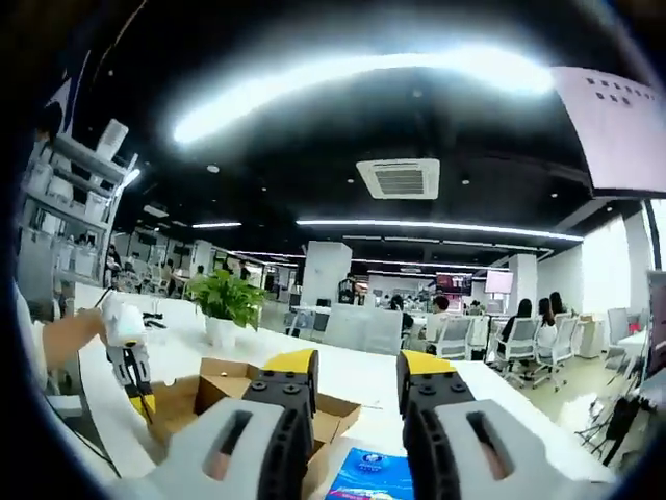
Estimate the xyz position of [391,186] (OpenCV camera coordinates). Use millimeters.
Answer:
(537, -887, 2768)

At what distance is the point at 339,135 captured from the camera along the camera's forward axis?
2175mm

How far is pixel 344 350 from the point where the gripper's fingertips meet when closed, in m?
1.077

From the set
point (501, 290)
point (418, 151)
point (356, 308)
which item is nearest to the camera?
point (356, 308)

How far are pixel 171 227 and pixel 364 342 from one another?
623.2 cm

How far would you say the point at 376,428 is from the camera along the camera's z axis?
0.373 metres

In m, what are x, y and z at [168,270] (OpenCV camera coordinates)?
(-4.795, 0.422, 4.232)

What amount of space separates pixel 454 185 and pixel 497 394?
2.917 metres

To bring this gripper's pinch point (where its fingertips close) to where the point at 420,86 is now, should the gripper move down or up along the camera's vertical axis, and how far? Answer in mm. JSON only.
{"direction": "up", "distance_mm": 1521}

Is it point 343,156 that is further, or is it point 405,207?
point 405,207

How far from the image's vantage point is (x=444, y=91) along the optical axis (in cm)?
141.6

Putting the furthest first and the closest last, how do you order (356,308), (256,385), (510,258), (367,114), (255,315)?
(510,258)
(367,114)
(356,308)
(255,315)
(256,385)

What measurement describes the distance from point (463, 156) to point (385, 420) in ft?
8.897

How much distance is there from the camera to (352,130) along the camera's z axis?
6.833 ft

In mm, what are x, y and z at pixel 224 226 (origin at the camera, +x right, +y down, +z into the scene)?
(-3215, -700, 4856)

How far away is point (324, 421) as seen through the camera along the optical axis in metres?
0.315

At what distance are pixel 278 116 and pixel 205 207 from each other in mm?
3451

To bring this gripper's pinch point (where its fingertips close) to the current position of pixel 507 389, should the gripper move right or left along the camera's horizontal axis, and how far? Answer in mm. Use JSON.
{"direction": "right", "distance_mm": 537}

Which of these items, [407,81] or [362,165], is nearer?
[407,81]

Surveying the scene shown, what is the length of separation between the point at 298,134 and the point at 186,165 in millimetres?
2090

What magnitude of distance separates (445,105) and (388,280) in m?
3.727

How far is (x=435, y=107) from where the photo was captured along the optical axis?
5.367 feet

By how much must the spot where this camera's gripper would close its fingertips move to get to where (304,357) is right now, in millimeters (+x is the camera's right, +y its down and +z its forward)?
(-33, -8, -37)

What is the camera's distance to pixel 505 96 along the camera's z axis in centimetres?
123.2

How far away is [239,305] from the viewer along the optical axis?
2.560 feet

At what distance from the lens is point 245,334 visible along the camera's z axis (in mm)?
1047

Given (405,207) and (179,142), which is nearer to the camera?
(179,142)
